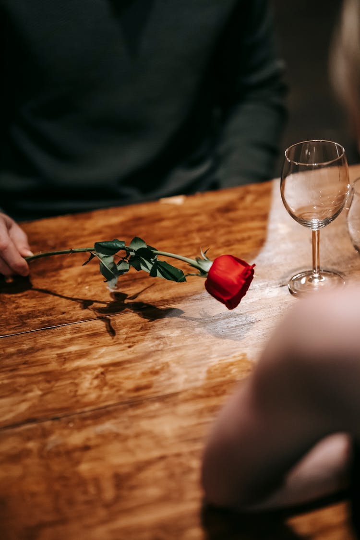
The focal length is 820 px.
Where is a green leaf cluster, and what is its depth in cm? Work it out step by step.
Position in the image: (131, 259)
Edge pixels: (91, 253), (185, 274)
Span in the image = sqrt((185 - 91)**2 + (274 - 253)**2) = 96 px
Physical span ~ 11.7 cm
Depth = focal length * physical span / span in the image = 820 * 11.7 / 96 = 99.9 cm
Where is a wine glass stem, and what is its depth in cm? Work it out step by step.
Position in the image: (316, 254)
Edge pixels: (316, 279), (317, 229)
Span in the image = sqrt((317 - 316)**2 + (279 - 229)**2) = 50 px
Physical span ~ 6.3 cm
Depth = focal length * physical span / span in the image = 820 * 6.3 / 50 = 103.3 cm
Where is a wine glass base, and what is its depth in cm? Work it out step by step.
Position in the image: (314, 282)
Edge pixels: (287, 285), (343, 278)
Span in the image = sqrt((343 - 287)**2 + (285 - 278)**2) = 56 px
Physical span ~ 7.1 cm
Depth = focal length * physical span / span in the image = 820 * 7.1 / 56 = 104.0 cm
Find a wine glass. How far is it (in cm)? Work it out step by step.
Position in the image: (314, 201)
Edge pixels: (313, 290), (315, 140)
Span in the image = sqrt((315 - 313)**2 + (290 - 140)**2) = 150 px
Physical span ~ 18.6 cm
Depth = focal length * physical span / span in the image = 820 * 18.6 / 150 = 101.7 cm
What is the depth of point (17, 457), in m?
0.848
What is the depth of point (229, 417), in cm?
72.0
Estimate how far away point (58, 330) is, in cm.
101.5
